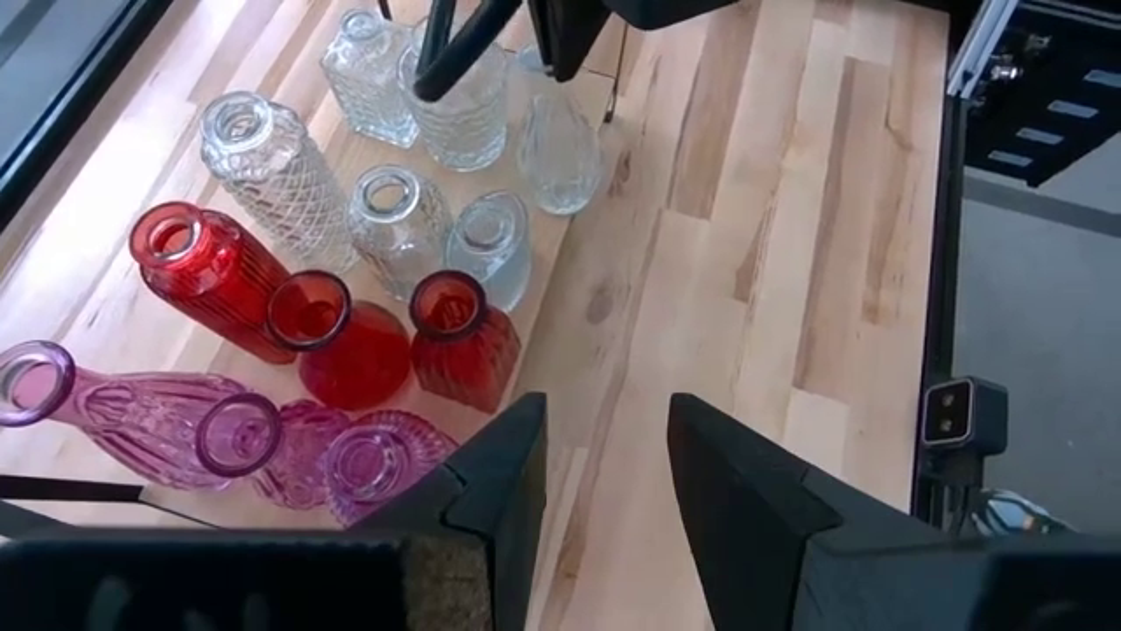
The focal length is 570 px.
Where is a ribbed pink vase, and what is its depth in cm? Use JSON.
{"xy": [387, 453], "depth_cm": 24.1}
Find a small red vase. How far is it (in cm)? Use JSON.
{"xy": [356, 358], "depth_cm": 31.9}
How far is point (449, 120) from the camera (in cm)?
37.2
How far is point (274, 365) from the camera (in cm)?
37.0
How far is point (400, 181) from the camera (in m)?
0.314
